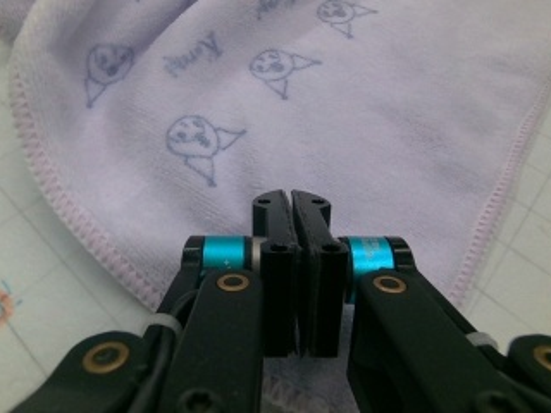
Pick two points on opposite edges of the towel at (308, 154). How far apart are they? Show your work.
Actual size: about 16.4 cm
Endpoints: (26, 154), (522, 154)
Apparent size = 522 - 26 = 496 px
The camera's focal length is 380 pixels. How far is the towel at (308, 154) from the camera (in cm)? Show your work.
Depth = focal length * actual size / apparent size = 380 * 16.4 / 496 = 12.6 cm
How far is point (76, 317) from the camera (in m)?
0.10
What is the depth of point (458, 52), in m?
0.16
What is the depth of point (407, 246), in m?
0.08
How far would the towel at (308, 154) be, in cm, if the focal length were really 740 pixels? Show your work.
Depth = focal length * actual size / apparent size = 740 * 16.4 / 496 = 24.5 cm
